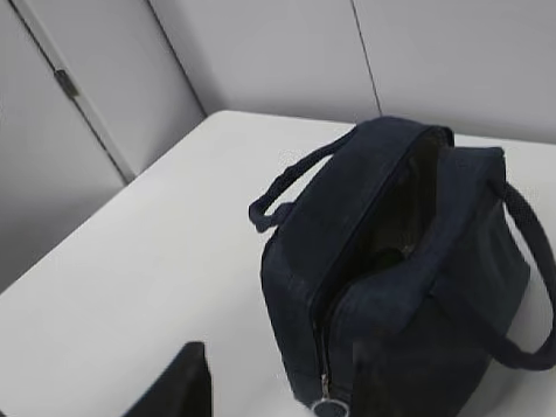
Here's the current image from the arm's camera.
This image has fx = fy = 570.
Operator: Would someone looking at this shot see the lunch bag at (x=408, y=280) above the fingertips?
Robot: Yes
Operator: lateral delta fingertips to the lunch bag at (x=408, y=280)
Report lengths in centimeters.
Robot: Right 8.6 centimeters
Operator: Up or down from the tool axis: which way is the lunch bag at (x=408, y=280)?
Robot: Down
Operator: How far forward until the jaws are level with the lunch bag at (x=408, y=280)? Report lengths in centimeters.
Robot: Roughly 21.5 centimeters
